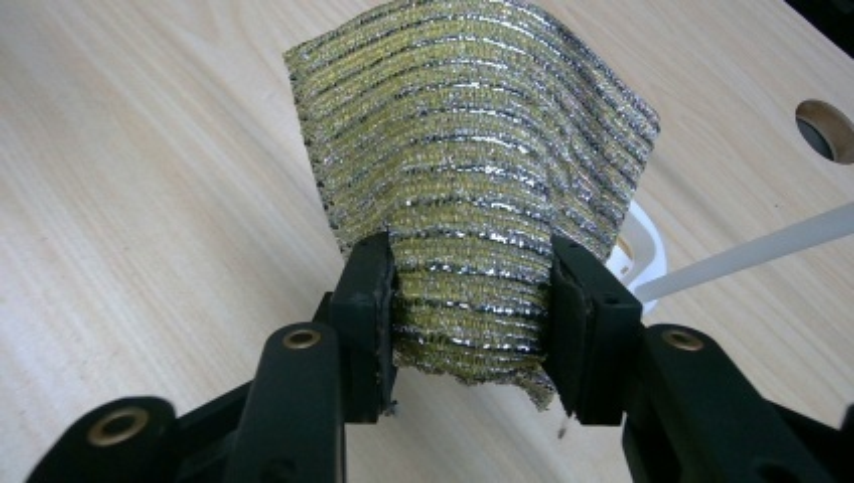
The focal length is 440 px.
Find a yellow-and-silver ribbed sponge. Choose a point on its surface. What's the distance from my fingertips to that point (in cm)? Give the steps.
Where the fingertips would meet: at (460, 266), depth ≈ 11.2 cm
Yellow-and-silver ribbed sponge: at (478, 131), depth ≈ 9.0 cm
Ahead = object depth - fingertip depth = 9.0 - 11.2 = -2.2 cm
Right of the fingertips ≈ 0.2 cm
Down from the fingertips ≈ -2.9 cm
Total distance = √(ahead² + right² + down²) = √((-2.2)² + 0.2² + (-2.9)²) = 3.6 cm
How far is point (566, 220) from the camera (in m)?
0.10
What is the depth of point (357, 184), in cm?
10.2
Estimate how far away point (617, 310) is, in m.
0.07
